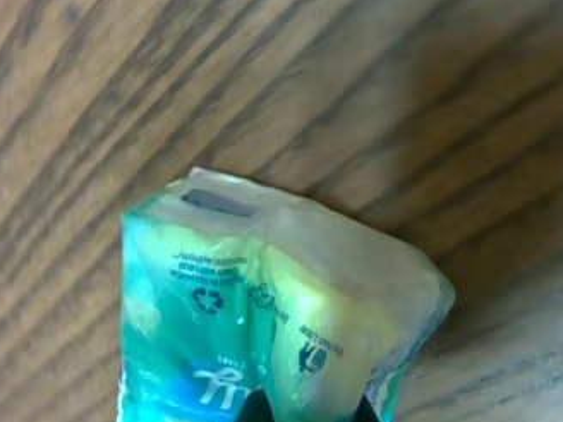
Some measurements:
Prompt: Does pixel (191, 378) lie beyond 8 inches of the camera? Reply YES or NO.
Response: NO

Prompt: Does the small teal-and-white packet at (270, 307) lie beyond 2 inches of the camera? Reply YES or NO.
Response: YES

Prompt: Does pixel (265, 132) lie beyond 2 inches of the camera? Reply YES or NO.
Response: YES

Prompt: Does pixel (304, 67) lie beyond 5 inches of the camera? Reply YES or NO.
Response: NO

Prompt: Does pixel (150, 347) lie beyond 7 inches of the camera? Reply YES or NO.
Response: NO

